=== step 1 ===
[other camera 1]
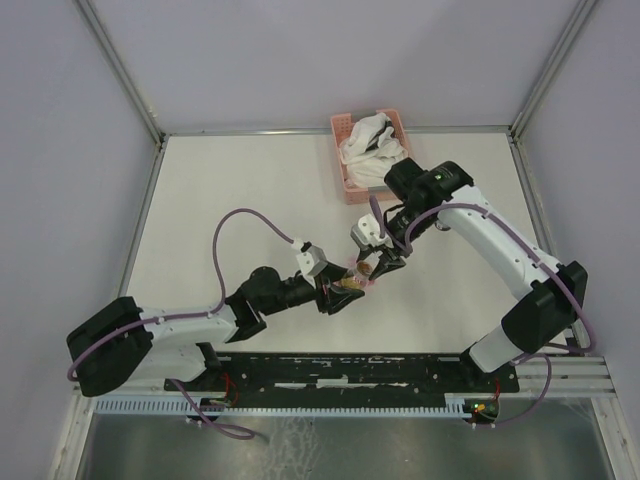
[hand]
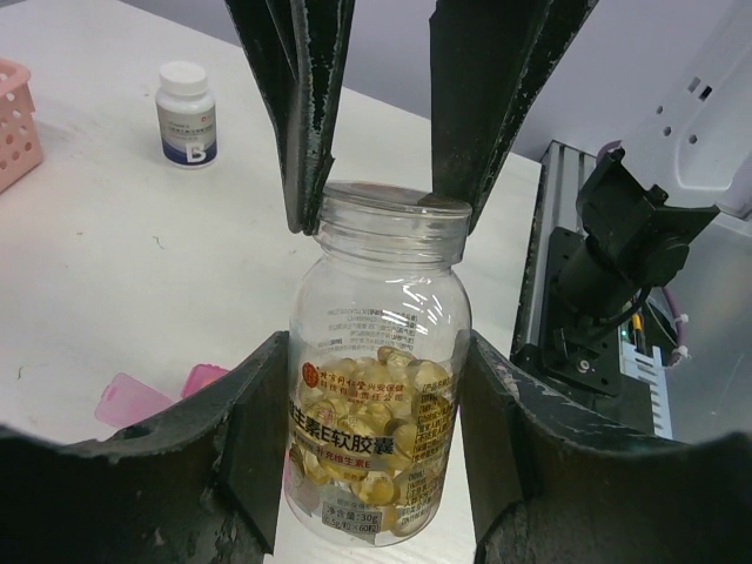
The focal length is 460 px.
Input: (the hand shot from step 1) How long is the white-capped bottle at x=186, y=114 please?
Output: 0.09 m end to end.
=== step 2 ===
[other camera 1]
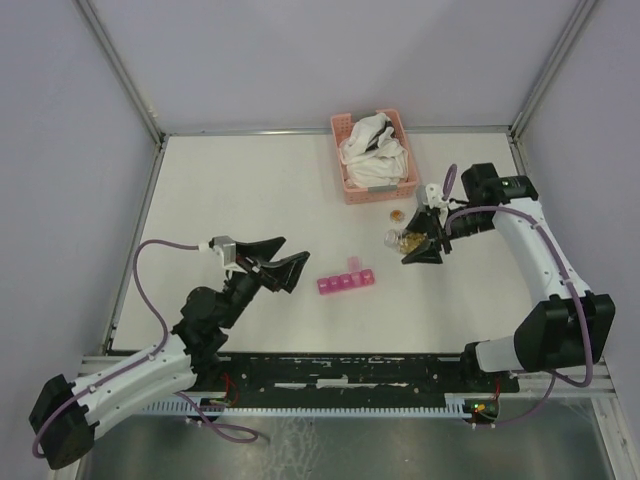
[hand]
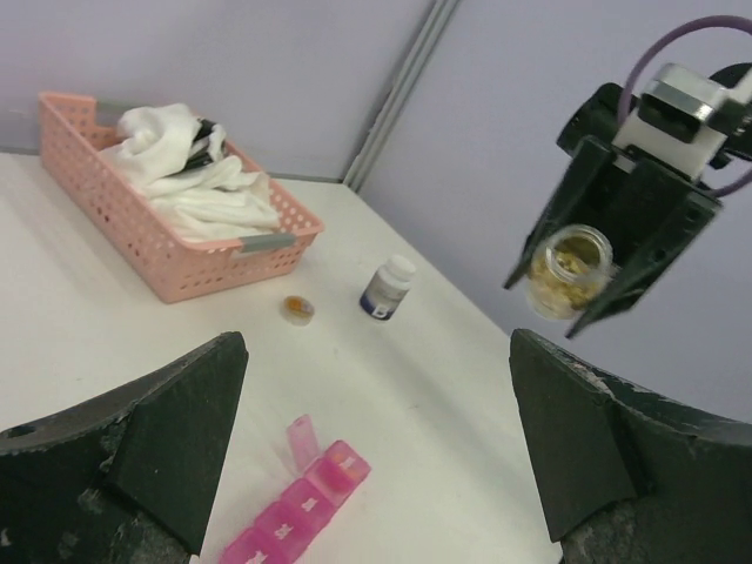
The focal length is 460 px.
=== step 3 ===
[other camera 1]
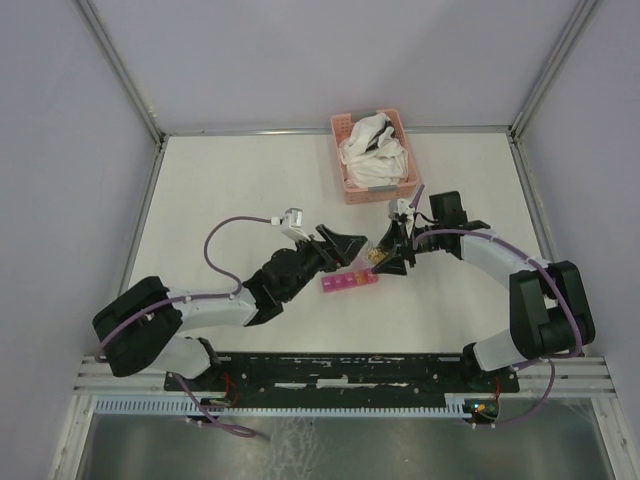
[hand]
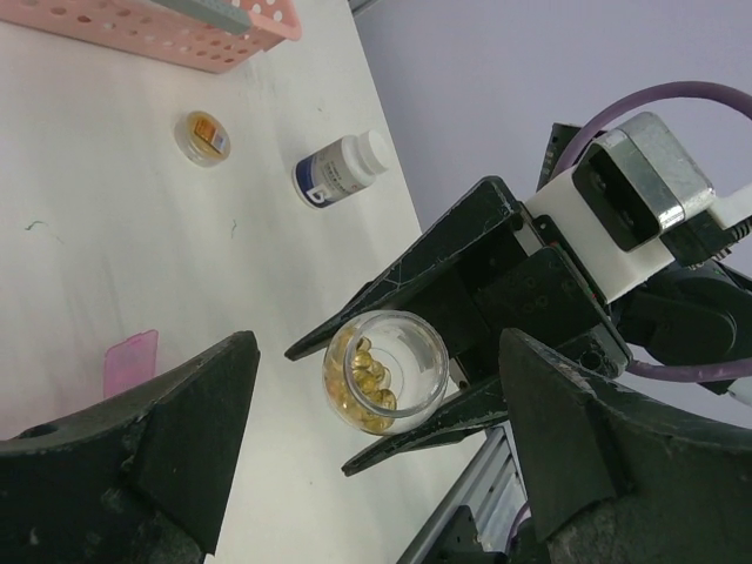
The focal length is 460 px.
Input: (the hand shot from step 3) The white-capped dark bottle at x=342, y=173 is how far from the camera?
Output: 0.41 m, roughly.
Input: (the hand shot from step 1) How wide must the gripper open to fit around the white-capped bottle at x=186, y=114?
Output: 0.05 m or so.
